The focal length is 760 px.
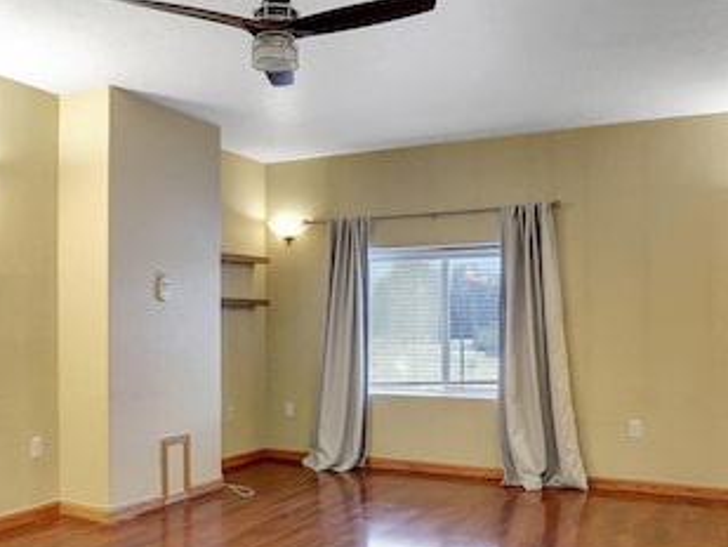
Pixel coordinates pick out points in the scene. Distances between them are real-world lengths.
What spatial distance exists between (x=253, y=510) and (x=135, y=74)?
2.86 meters

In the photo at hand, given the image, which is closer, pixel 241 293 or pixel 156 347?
pixel 156 347

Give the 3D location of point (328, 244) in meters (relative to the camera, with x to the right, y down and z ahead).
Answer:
(-0.32, -0.25, 6.68)

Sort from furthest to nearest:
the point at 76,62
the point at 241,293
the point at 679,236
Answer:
the point at 241,293 → the point at 679,236 → the point at 76,62

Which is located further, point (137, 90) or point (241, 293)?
point (241, 293)

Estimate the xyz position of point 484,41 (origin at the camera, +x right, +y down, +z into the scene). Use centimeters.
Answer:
(61, -119, 409)

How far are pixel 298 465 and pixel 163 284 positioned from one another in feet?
7.75

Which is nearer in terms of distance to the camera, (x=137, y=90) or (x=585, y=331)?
(x=137, y=90)

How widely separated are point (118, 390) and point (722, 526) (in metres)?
3.82

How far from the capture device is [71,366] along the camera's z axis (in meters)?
4.74

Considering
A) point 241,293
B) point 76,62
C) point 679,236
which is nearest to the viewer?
point 76,62

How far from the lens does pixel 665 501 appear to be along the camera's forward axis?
17.7 ft

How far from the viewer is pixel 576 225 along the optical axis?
5.95 meters

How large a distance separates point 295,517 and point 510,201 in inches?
117

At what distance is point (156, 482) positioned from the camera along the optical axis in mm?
4970

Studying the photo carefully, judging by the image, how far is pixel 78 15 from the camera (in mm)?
3619

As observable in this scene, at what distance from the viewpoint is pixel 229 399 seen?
21.4ft

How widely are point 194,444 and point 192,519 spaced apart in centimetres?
72

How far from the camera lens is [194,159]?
18.0 feet

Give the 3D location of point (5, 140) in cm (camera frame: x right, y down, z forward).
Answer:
(-216, -80, 452)

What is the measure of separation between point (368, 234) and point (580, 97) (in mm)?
2112

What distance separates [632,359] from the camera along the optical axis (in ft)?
18.8

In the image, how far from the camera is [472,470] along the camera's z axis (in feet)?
20.1
